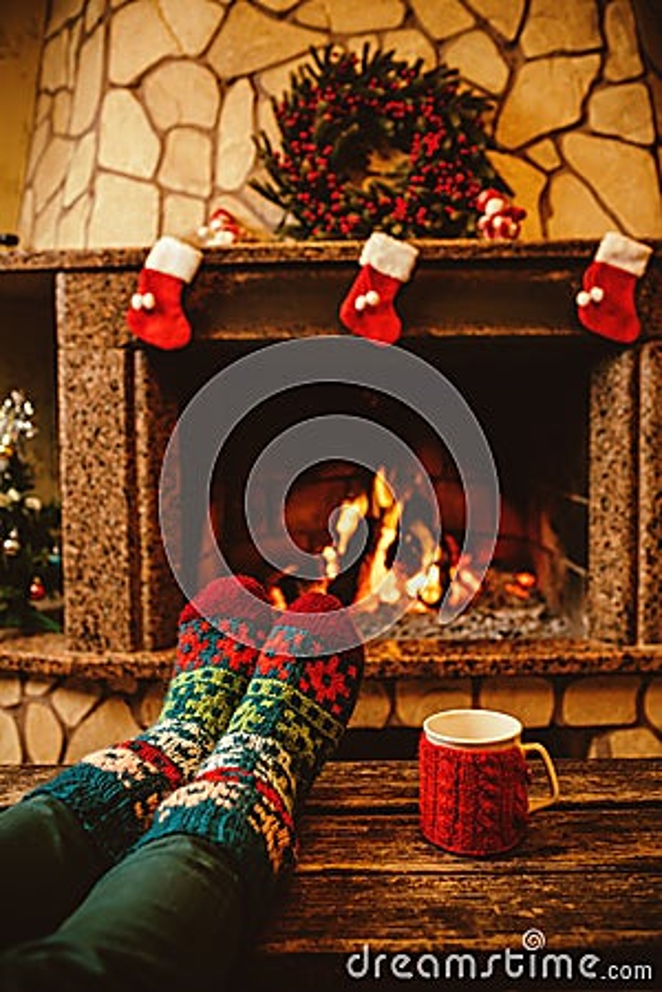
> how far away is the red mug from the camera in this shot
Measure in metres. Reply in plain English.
From the viewpoint of this photo, the red mug is 1.04 m away.
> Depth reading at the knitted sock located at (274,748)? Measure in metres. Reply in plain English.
The knitted sock located at (274,748) has a depth from the camera of 1.08 m.
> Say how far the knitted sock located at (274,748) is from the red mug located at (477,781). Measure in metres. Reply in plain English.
The red mug located at (477,781) lies at a distance from the knitted sock located at (274,748) of about 0.15 m.
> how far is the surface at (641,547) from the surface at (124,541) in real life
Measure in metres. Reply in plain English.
The real-world distance between the surface at (124,541) and the surface at (641,547) is approximately 0.55 m.
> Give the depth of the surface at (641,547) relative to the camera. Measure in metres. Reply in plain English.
The distance between the lens and the surface at (641,547) is 1.54 m.
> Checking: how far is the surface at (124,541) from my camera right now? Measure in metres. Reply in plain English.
The surface at (124,541) sits 1.54 m from the camera.
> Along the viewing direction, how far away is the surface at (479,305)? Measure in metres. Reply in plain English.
The z-distance from the camera to the surface at (479,305) is 1.52 m.
